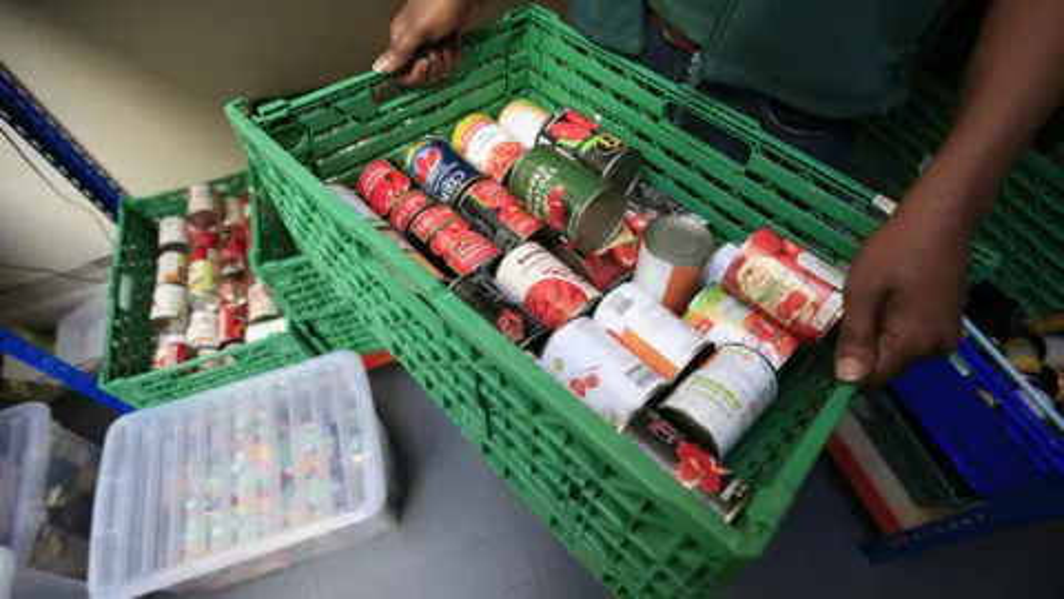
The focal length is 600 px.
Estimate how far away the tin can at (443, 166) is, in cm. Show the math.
Edge pixels: (412, 143), (463, 193)
True size ≈ 11.8 cm
Size in pixels = √((463 - 412)² + (193 - 143)²) = 71 px
Distance from the camera = focal length · true size / size in pixels = 600 · 11.8 / 71 = 99.7 cm
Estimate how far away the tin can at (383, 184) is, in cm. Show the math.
Edge pixels: (362, 167), (398, 198)
True size ≈ 7.8 cm
Size in pixels = √((398 - 362)² + (198 - 167)²) = 48 px
Distance from the camera = focal length · true size / size in pixels = 600 · 7.8 / 48 = 97.5 cm
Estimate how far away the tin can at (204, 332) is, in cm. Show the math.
Edge pixels: (197, 310), (197, 349)
True size ≈ 8.4 cm
Size in pixels = 349 - 310 = 39 px
Distance from the camera = focal length · true size / size in pixels = 600 · 8.4 / 39 = 129.2 cm
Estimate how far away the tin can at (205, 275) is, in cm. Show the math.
Edge pixels: (206, 249), (209, 310)
True size ≈ 13.8 cm
Size in pixels = √((209 - 206)² + (310 - 249)²) = 61 px
Distance from the camera = focal length · true size / size in pixels = 600 · 13.8 / 61 = 135.7 cm
